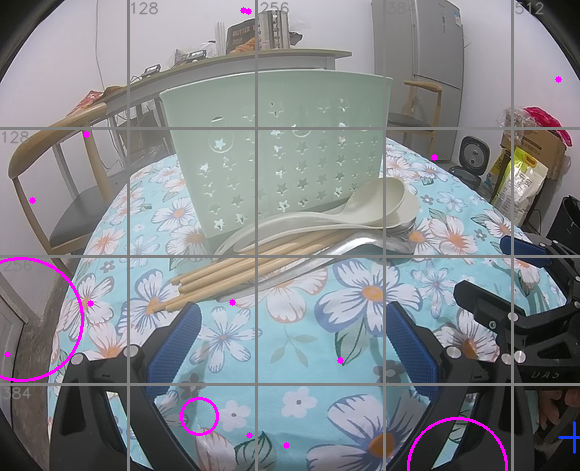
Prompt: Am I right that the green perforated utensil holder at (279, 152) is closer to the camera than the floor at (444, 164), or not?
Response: yes

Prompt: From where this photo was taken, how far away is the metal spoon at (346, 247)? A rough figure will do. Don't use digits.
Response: seventeen centimetres

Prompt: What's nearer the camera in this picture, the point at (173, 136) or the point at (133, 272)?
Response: the point at (173, 136)

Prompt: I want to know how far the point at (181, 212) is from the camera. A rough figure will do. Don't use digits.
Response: twenty-four centimetres

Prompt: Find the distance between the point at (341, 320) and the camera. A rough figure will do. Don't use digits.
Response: thirteen centimetres

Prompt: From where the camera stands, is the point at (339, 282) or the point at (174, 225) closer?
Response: the point at (339, 282)

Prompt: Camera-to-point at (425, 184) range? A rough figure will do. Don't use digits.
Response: twenty-five centimetres

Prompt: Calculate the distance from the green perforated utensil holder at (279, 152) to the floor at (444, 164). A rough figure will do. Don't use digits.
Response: two hundred eight centimetres

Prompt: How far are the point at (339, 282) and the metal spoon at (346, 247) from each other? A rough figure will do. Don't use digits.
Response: three centimetres

